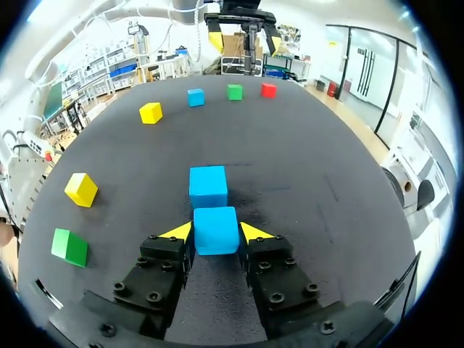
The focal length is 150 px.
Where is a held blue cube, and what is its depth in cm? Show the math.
Location: (215, 229)
Edge pixels: (194, 232), (238, 229)
Span in the image = √((238 - 194)² + (232 - 229)²) = 44 px
Real span ≈ 2.8 cm
Distance from the camera = focal length × real span / span in the image = 150 × 2.8 / 44 = 9.5 cm
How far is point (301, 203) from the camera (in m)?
0.14
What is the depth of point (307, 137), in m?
0.23
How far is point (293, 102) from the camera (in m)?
0.33
